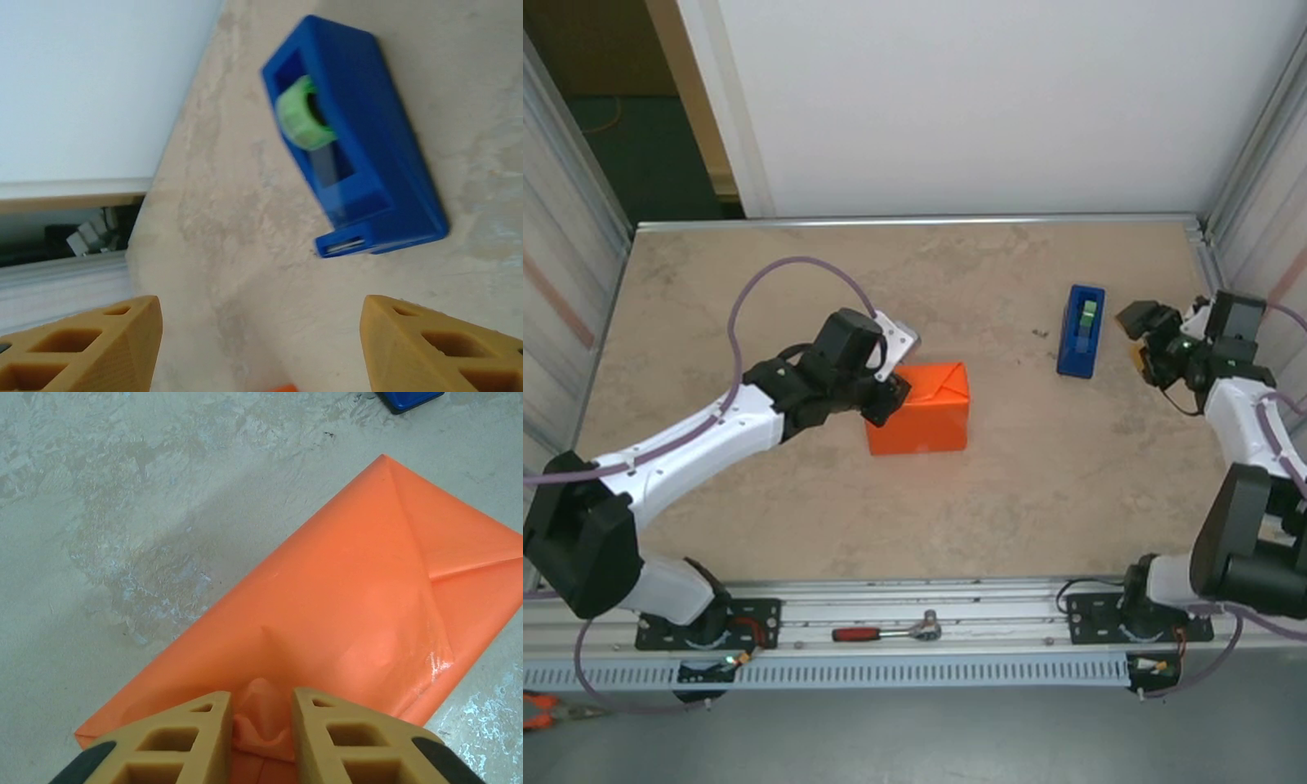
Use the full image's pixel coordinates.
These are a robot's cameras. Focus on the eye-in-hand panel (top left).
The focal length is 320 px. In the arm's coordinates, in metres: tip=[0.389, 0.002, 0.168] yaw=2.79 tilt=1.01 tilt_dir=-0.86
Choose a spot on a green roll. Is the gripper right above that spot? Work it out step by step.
Green roll: at (304, 110)
Going straight down, the gripper lands at: (485, 246)
Gap right in the image ≈ -0.066 m
Gap up in the image ≈ 0.078 m
Image right, in the arm's axes = (cos(yaw), sin(yaw)) = (cos(2.79), sin(2.79)) = (-0.939, 0.344)
Image up, in the arm's axes = (-sin(yaw), cos(yaw)) = (-0.344, -0.939)
Move = gap right × image right + gap up × image up = -0.066 × (-0.939, 0.344) + 0.078 × (-0.344, -0.939) = (0.035, -0.096) m
Target = tip + move = (0.389, 0.002) + (0.035, -0.096) = (0.424, -0.094) m
Length of the move = √(0.035² + (-0.096)²) = 0.102 m
Lined up (within 0.02 m)? 0.102 ≥ 0.02, so no
